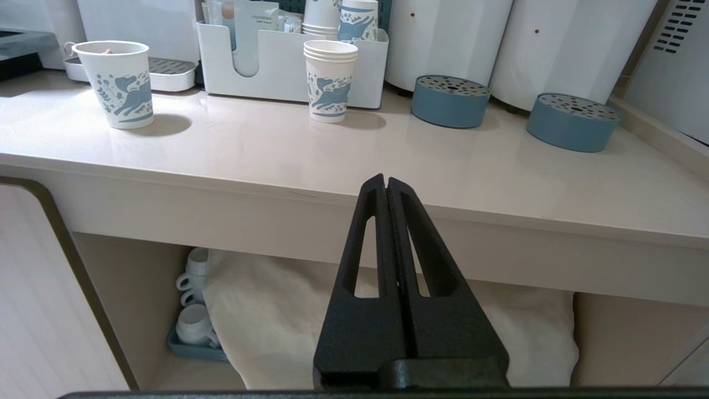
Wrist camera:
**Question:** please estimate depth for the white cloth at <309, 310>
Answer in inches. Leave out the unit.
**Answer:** 26.2

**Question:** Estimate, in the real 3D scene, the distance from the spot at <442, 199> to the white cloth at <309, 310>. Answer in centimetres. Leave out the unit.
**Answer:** 39.1

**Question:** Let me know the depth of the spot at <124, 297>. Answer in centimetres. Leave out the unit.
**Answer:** 56.6

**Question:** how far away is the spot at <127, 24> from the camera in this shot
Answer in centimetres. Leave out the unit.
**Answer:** 59.7

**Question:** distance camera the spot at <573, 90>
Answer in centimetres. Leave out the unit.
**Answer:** 58.8

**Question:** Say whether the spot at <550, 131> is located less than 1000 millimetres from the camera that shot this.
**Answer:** Yes

